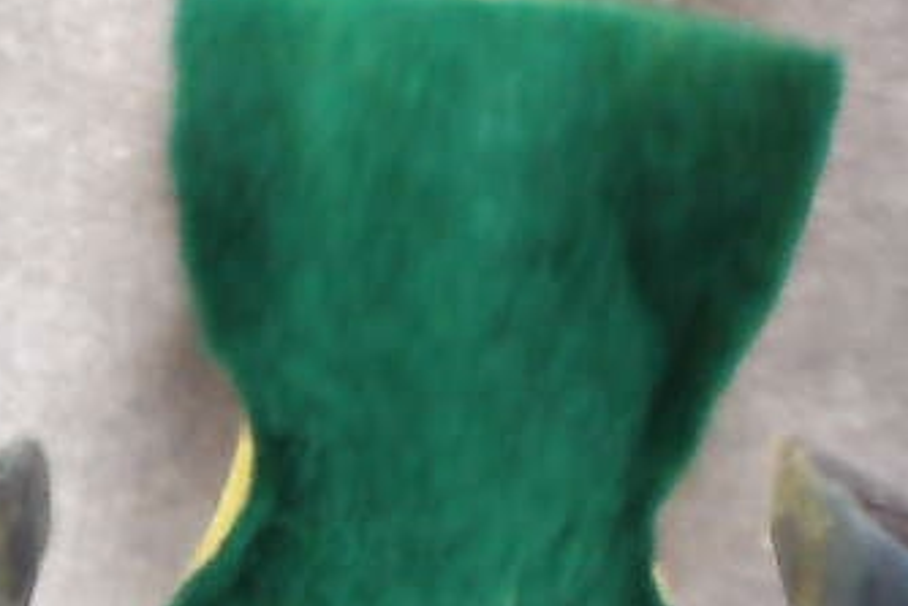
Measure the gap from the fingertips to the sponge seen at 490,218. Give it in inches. Estimated at 1.4 inches.
